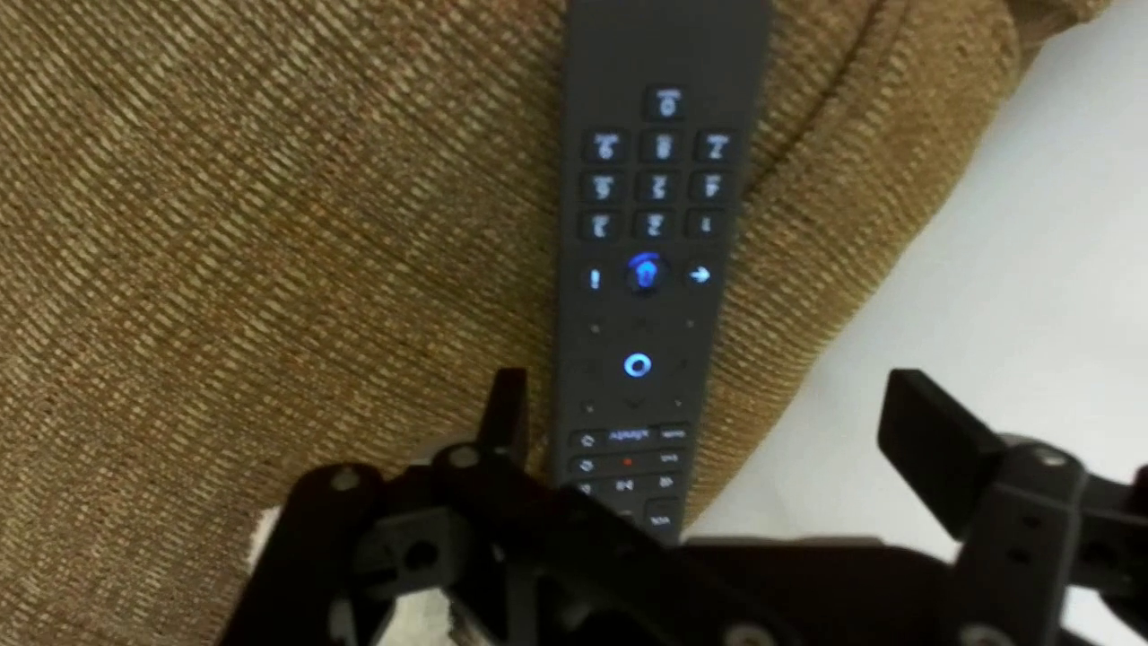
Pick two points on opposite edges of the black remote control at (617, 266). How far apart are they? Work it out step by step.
True size ≈ 4.4 cm
Edges: (558, 264), (724, 271)
Apparent size = √((724 - 558)² + (271 - 264)²) = 166 px
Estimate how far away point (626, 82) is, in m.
0.15
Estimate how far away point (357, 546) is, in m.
0.10
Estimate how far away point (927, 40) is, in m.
0.18
